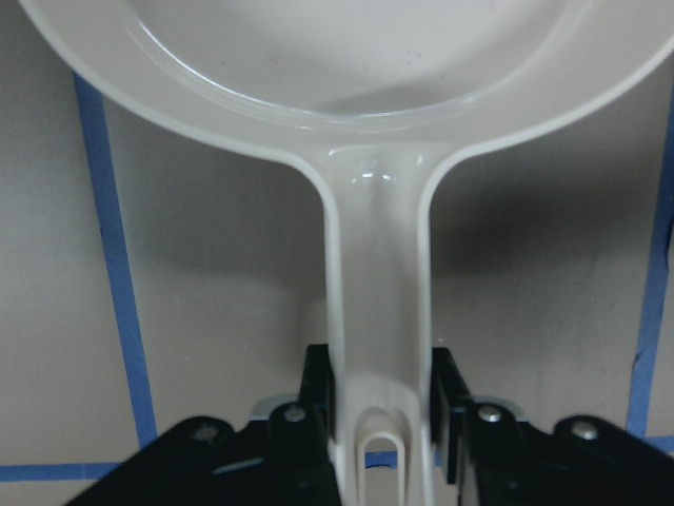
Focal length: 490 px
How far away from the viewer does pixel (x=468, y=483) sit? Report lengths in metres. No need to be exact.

0.10 m.

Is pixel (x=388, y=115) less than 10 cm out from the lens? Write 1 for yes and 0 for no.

0

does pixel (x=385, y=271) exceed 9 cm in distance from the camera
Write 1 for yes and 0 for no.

1

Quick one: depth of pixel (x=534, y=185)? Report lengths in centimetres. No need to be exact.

21 cm.

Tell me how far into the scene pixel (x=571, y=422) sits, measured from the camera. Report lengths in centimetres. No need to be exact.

11 cm.

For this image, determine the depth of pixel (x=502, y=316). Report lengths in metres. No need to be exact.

0.22 m.

